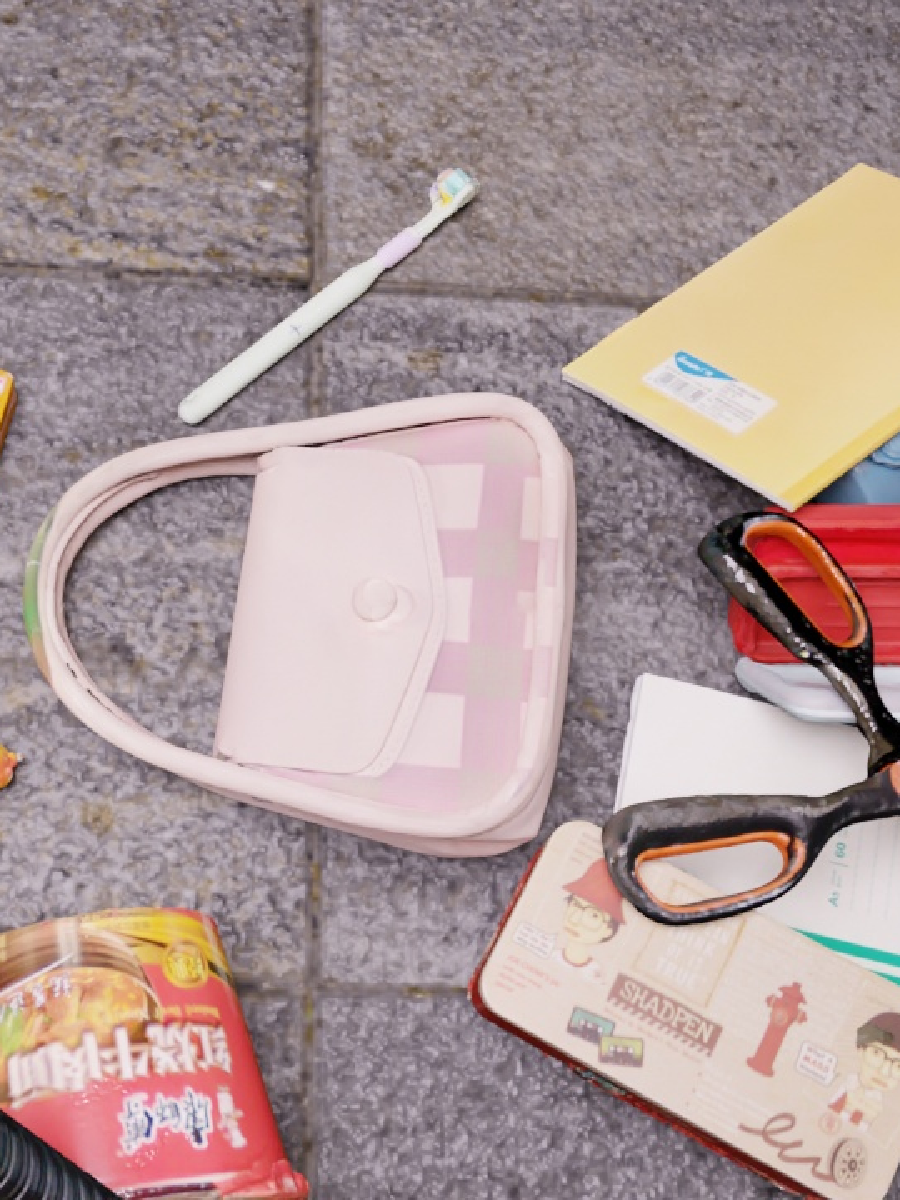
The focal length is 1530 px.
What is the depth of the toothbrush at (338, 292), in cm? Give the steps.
Edge pixels: (185, 422), (470, 173)
Actual size across the line of sight ≈ 18.1 cm
Apparent size = √((470 - 185)² + (422 - 173)²) = 378 px
Distance = focal length × actual size / apparent size = 1530 × 18.1 / 378 = 73.3 cm
